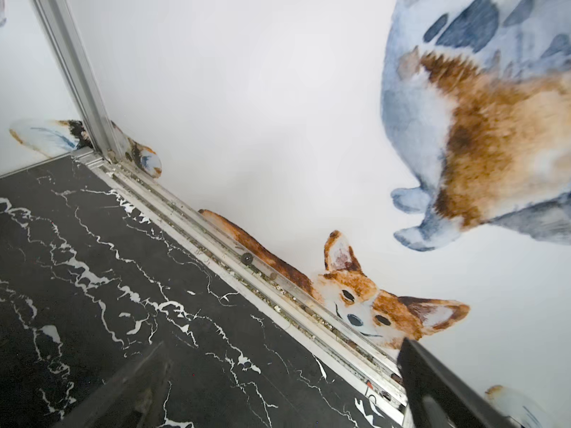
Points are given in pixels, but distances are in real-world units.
How far is the spot at pixel 316,329 to the spot at pixel 23,191? Roughly 459 mm.
Please report the distance between the lens and the spot at pixel 459,345. It's roughly 234 mm from the lens.
i need the depth for the spot at pixel 289,76 About 205 mm.
Estimate the distance that separates the spot at pixel 459,345 and the spot at pixel 247,324. I'd say 217 mm.
